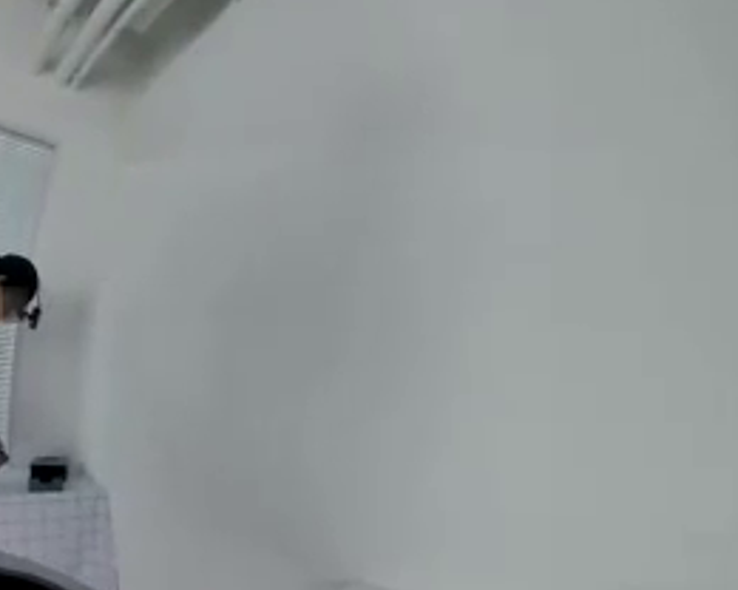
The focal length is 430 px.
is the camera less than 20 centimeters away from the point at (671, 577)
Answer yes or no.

No

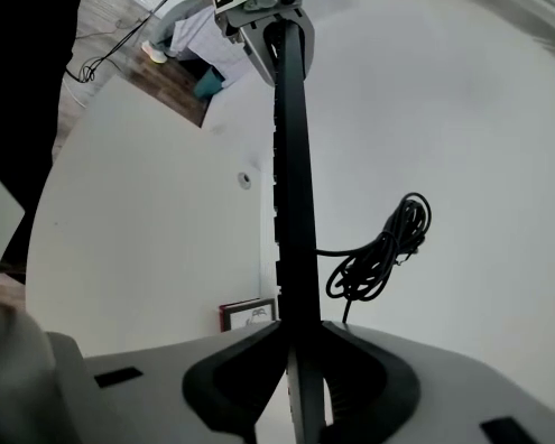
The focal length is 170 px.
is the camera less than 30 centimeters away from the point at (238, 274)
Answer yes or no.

No

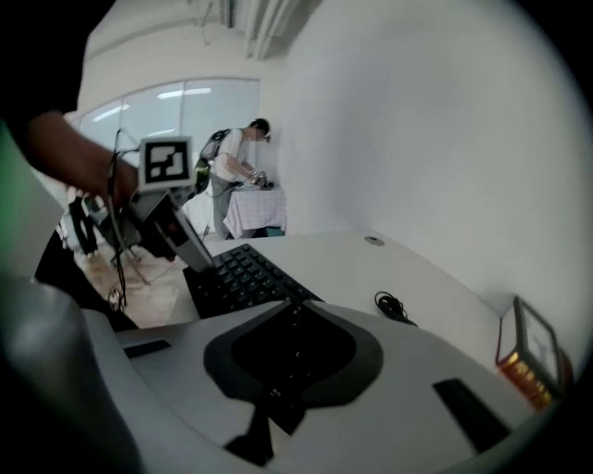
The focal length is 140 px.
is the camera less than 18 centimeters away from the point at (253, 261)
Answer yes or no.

No

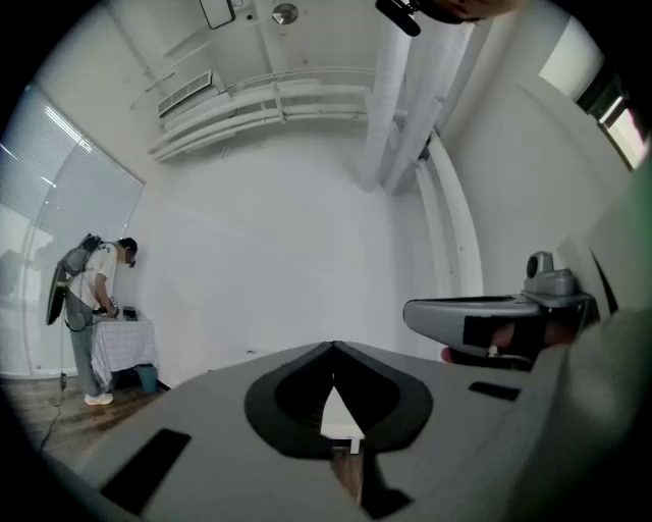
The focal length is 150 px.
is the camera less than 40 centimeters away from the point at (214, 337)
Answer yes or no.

No

